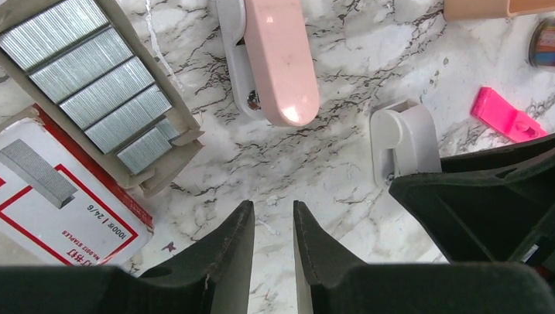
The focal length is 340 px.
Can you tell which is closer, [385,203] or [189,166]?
[189,166]

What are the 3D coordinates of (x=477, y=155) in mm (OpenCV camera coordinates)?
(121, -1, 197)

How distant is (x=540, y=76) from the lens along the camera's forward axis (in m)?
0.320

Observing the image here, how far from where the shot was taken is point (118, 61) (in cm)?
13.4

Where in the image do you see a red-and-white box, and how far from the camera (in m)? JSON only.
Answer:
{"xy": [39, 189], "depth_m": 0.125}

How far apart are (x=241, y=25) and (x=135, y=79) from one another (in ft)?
0.158

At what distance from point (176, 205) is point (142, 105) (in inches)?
2.10

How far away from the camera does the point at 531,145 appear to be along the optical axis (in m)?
0.171

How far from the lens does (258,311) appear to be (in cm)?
21.7

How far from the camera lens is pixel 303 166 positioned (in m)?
0.203

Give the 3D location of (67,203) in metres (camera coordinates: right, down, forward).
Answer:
(-0.081, 0.018, 0.131)

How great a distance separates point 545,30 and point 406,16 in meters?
0.169

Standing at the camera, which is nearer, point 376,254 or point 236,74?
point 236,74

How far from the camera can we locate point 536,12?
194mm

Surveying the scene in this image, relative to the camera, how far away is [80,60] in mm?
128

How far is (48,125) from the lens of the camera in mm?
123

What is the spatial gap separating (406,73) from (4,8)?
21.1 cm
